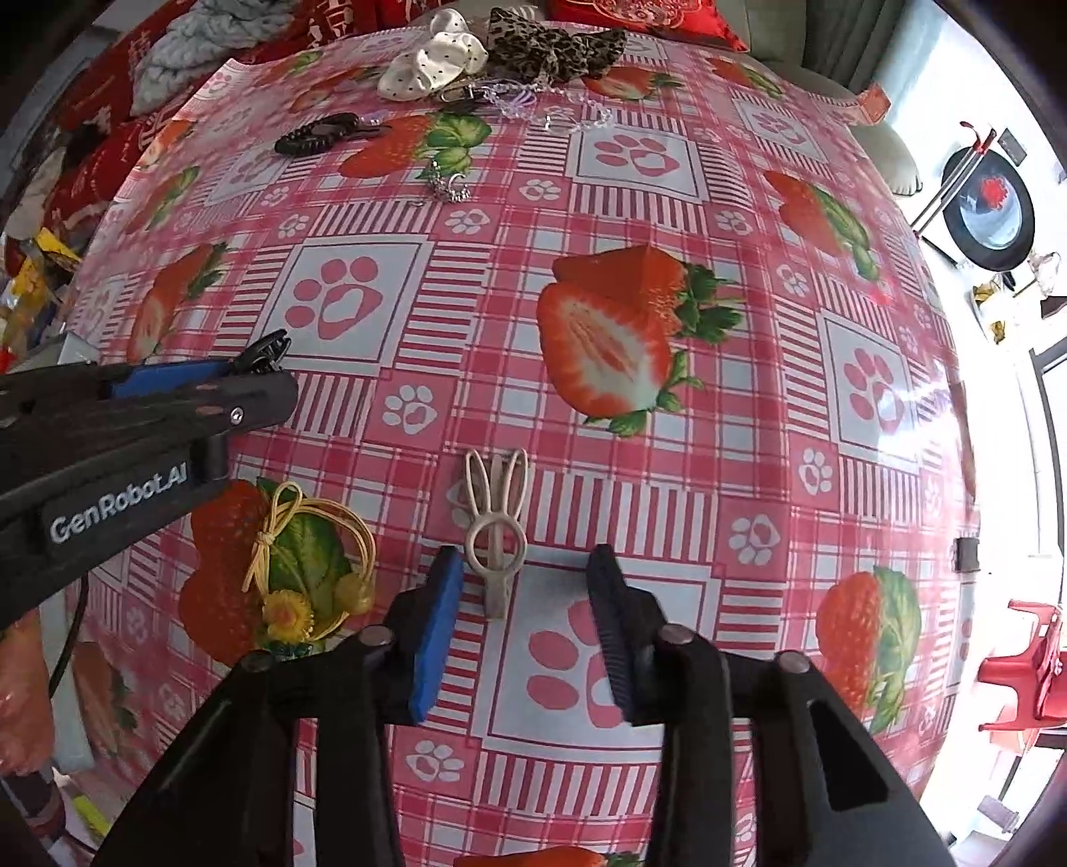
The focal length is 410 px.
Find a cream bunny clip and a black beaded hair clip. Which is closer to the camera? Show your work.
Cream bunny clip: at (501, 513), depth: about 12.6 cm
Black beaded hair clip: at (317, 137), depth: about 18.0 cm
Depths: 12.6 < 18.0
Closer: cream bunny clip
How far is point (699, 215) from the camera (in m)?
0.165
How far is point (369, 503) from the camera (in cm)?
13.2
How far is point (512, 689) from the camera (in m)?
0.116
